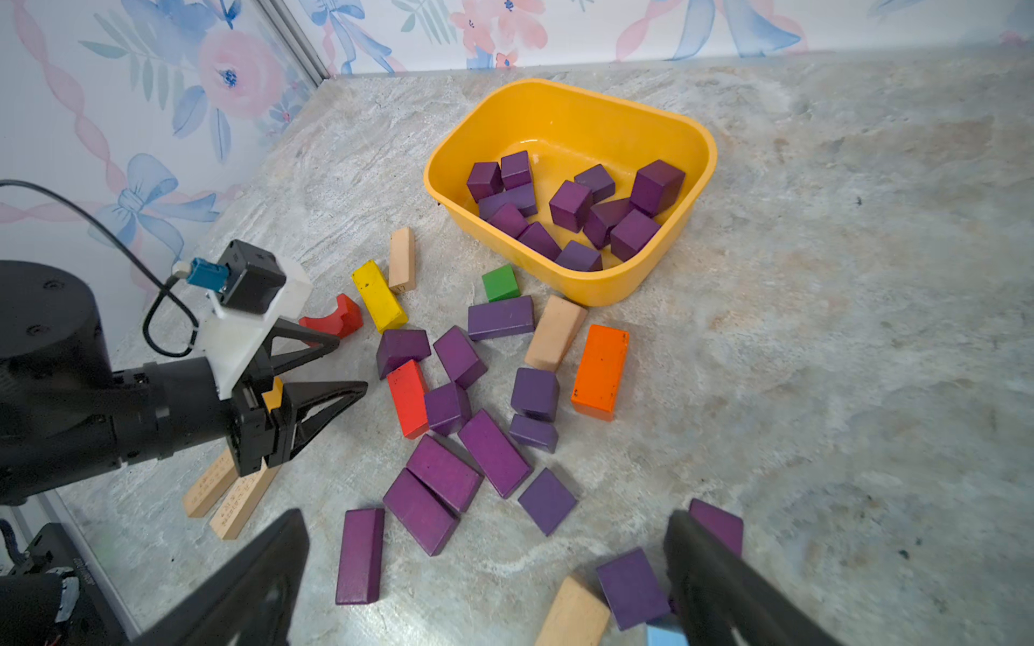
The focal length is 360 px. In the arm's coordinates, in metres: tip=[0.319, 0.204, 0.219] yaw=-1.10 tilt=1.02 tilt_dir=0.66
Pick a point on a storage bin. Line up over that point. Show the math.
Storage bin: at (587, 124)
Where the gripper would land: (579, 544)
Gap right in the picture ~ 0.053 m
Gap up in the picture ~ 0.356 m
Picture right, in the arm's axes = (cos(yaw), sin(yaw)) = (cos(-1.10), sin(-1.10)) = (0.454, -0.891)
Picture up, in the arm's axes = (-sin(yaw), cos(yaw)) = (0.891, 0.454)
Move = gap right * picture right + gap up * picture up = 0.053 * (0.454, -0.891) + 0.356 * (0.891, 0.454) = (0.341, 0.114) m
New position = tip + move = (0.319, 0.204) + (0.341, 0.114) = (0.660, 0.318) m
Length of the move = sqrt(0.341**2 + 0.114**2) = 0.360 m
Lined up to begin with (within 0.02 m)? 0.360 >= 0.02, so no
